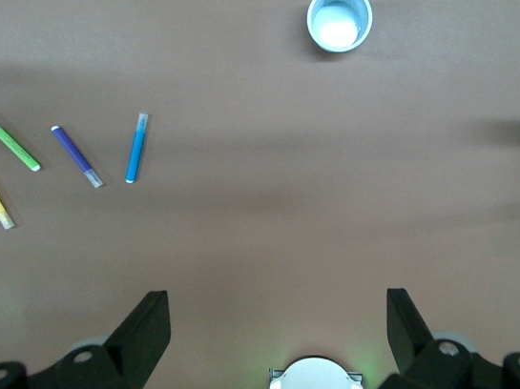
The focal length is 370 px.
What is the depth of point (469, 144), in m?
0.626
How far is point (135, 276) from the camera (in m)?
0.725
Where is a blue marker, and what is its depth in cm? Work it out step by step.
Position in the image: (140, 132)
Edges: (130, 182), (144, 113)
Size in pixels = sqrt((144 - 130)**2 + (182 - 113)**2) = 70 px
Actual size ~ 13.0 cm
Depth = focal length * actual size / size in pixels = 370 * 13.0 / 70 = 68.7 cm
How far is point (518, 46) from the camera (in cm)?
58.8
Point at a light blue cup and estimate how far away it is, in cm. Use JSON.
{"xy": [340, 12], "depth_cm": 59.2}
